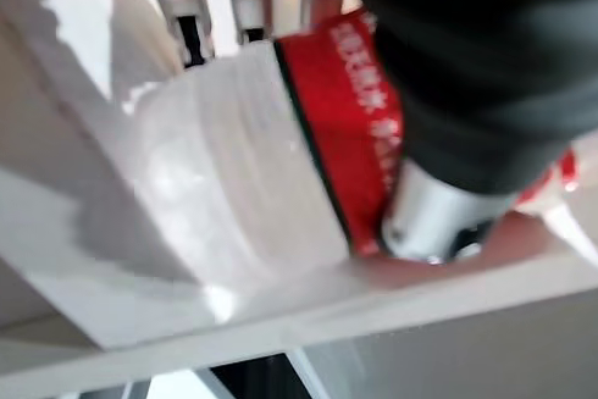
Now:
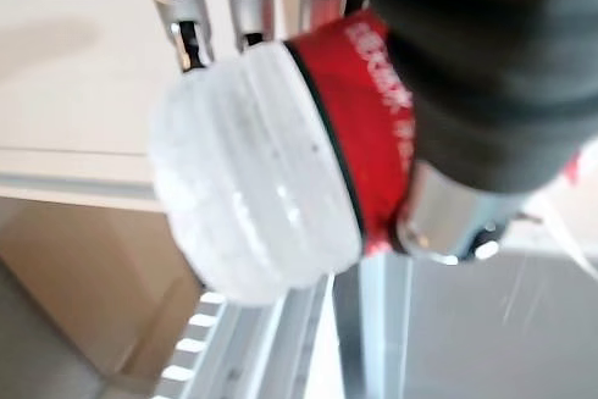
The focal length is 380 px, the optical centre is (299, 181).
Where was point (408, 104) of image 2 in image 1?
moved
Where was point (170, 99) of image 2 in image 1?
moved
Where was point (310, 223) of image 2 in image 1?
moved
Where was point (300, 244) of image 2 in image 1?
moved
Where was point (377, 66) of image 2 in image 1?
moved
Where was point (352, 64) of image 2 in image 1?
moved
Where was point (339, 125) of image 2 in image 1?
moved
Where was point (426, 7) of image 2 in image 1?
on the gripper
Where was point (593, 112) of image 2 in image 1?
on the gripper
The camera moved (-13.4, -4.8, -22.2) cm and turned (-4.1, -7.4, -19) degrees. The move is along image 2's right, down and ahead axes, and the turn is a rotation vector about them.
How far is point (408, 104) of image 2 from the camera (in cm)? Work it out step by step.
In image 1: it moved, so can't triangulate
Depth ≈ 9.2 cm
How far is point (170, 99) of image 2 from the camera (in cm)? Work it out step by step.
In image 1: it moved, so can't triangulate
Depth ≈ 9.5 cm
